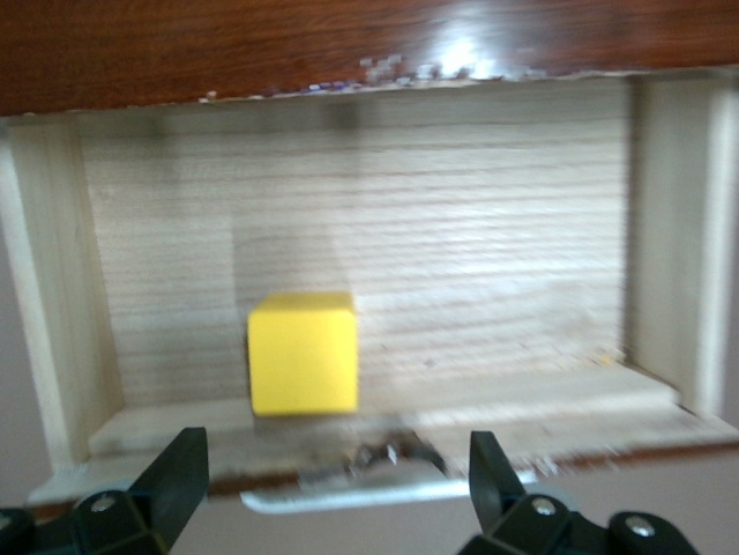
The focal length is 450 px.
> Give me the in-plane correction for aiming the gripper at the block.
1) 2.1 centimeters right, then 2.0 centimeters up
2) 2.1 centimeters left, then 2.0 centimeters up
2
> Give me the in-plane correction for aiming the gripper at the handle.
1) 1.6 centimeters right, then 5.2 centimeters down
2) 1.6 centimeters right, then 5.2 centimeters up
1
> what's the forward distance to the block from the fingertips along the approach axis
1) 4.7 centimeters
2) 3.1 centimeters
1
> If the end effector travels 9 centimeters straight along where it's pointed, does it stop short of the handle?
1) No
2) Yes
1
